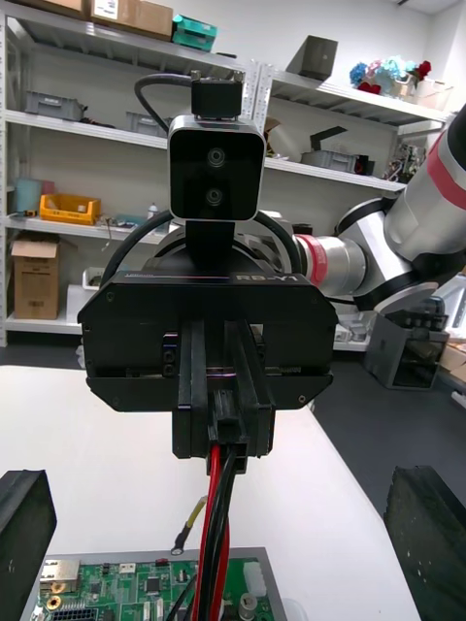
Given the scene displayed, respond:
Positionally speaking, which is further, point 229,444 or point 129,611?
point 129,611

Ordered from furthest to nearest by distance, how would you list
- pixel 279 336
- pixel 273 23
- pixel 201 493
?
1. pixel 273 23
2. pixel 201 493
3. pixel 279 336

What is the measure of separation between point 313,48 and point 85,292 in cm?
206.1

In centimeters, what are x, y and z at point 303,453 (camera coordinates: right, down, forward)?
(13.9, 27.3, 71.6)

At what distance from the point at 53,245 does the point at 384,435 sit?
2297 millimetres

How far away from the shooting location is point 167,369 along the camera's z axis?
0.179 metres

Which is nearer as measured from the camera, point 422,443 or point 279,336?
point 279,336

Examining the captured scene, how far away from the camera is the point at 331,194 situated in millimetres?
3050

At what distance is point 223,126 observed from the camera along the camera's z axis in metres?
0.165

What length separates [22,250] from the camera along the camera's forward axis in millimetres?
2331

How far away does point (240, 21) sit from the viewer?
2.476 metres

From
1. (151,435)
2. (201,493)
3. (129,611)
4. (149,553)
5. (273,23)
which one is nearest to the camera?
(129,611)

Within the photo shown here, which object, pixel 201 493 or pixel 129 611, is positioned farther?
pixel 201 493

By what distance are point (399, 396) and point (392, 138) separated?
197.5cm

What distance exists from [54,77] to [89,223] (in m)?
0.977

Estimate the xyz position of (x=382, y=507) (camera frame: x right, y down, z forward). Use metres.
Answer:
(0.628, 0.817, 1.545)

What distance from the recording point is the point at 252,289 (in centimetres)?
16.7

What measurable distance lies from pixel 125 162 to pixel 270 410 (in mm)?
2838

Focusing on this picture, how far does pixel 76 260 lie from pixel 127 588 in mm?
2662

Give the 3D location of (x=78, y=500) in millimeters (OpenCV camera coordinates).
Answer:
(-213, 270, 530)

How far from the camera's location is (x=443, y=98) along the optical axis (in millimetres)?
2490

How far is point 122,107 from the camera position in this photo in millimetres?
2538

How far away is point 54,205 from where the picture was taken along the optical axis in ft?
8.004
